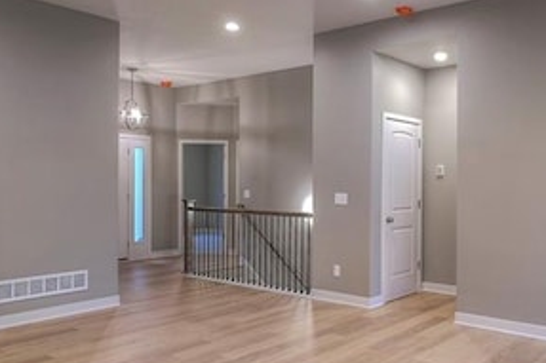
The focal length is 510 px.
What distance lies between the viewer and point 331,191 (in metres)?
5.91

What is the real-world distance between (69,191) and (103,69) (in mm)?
1353

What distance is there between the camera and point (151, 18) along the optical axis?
593cm

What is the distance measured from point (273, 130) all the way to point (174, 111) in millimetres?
2197

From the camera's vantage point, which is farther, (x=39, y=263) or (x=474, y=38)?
(x=39, y=263)

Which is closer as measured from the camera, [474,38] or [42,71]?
[474,38]

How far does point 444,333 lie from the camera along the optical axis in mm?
4430

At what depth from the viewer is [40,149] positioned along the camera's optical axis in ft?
18.4

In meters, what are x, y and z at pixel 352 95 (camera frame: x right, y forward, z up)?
(0.94, 5.69, 0.96)

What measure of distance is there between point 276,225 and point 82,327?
13.0 ft

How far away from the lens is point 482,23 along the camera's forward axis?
459 centimetres

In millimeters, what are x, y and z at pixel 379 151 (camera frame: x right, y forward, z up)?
(1215, 5569, 339)

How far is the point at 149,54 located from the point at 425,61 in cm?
387

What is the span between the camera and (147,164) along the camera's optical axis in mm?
9716

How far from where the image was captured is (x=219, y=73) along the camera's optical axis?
8945 mm

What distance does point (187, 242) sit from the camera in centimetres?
804

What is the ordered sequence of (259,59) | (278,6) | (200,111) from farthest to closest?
(200,111) → (259,59) → (278,6)

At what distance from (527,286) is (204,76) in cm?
669

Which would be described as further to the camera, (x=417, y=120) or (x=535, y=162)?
(x=417, y=120)

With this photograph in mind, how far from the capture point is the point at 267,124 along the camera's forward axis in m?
8.91

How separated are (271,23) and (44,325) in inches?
150

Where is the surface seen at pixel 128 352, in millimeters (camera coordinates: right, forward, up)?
(-1083, 4393, -1363)

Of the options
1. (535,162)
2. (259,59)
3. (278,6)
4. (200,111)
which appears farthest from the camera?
(200,111)
